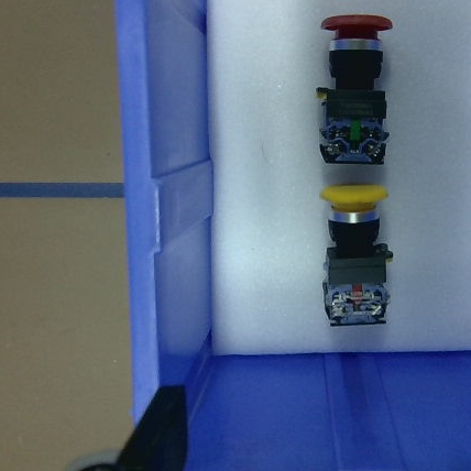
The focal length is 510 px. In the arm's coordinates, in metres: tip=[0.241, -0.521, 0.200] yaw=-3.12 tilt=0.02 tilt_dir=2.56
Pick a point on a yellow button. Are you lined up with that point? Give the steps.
Yellow button: pixel (349, 198)
Going straight down, the gripper lands at: (326, 284)
Gap right in the picture ≈ 0.014 m
Gap up in the picture ≈ 0.049 m
Picture right, in the arm's axes = (cos(yaw), sin(yaw)) = (cos(-3.12), sin(-3.12)) = (-1.000, -0.022)
Picture up, in the arm's axes = (-sin(yaw), cos(yaw)) = (0.022, -1.000)
Move = gap right × picture right + gap up × picture up = 0.014 × (-1.000, -0.022) + 0.049 × (0.022, -1.000) = (-0.013, -0.049) m
Goal = tip + move = (0.241, -0.521) + (-0.013, -0.049) = (0.228, -0.570) m
Distance to move = √((-0.013)² + (-0.049)²) = 0.051 m
Lined up (within 0.02 m)? 0.051 ≥ 0.02, so no
